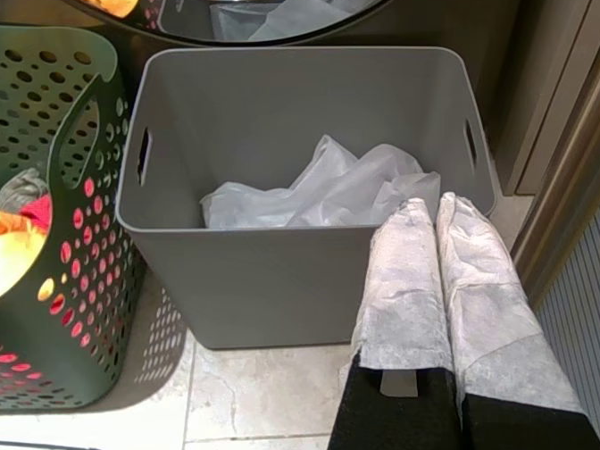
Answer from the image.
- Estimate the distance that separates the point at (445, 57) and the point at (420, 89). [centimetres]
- Approximately 5.5 cm.
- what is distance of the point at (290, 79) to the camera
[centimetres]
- Approximately 70.8 cm.
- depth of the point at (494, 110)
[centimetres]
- Approximately 82.6 cm.
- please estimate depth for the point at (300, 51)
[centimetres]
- Approximately 67.9 cm.
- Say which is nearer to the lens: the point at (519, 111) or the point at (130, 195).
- The point at (130, 195).
